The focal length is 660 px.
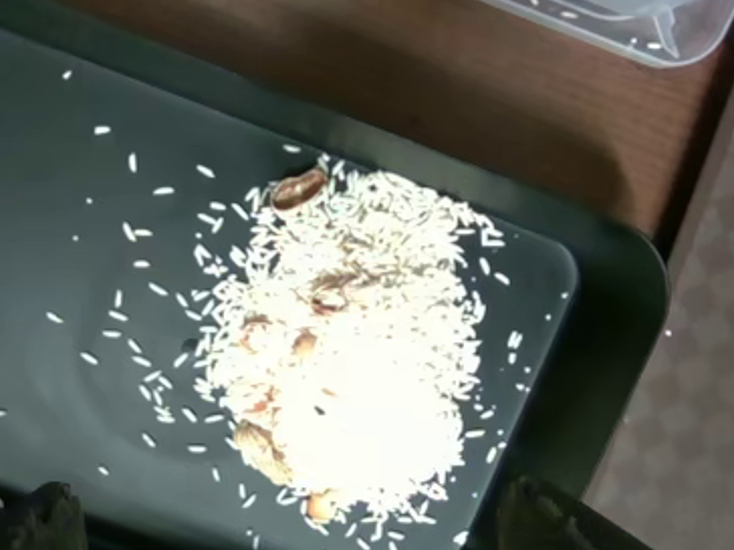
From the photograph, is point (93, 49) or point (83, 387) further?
point (83, 387)

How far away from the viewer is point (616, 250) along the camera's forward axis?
222 millimetres

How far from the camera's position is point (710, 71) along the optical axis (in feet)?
0.81

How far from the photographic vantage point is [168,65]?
0.20 m

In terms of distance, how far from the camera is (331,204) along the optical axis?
0.23 meters

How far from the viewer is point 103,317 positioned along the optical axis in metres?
0.22

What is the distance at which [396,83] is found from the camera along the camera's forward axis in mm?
230

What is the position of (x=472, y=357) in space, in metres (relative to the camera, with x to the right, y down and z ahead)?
(0.038, 0.030, 0.246)

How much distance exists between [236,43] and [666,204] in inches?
6.43

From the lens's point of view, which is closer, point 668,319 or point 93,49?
point 93,49

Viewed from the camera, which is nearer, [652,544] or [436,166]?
[436,166]

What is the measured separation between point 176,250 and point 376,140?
0.262 ft

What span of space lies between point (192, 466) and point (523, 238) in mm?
147

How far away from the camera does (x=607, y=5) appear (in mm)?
231

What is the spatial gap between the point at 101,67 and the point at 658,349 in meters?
0.22

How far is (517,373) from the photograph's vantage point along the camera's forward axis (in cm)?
25.1

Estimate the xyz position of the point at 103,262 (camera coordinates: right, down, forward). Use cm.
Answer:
(-9.3, -0.4, 22.2)

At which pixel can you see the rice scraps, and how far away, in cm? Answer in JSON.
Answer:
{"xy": [343, 373], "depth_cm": 23.4}
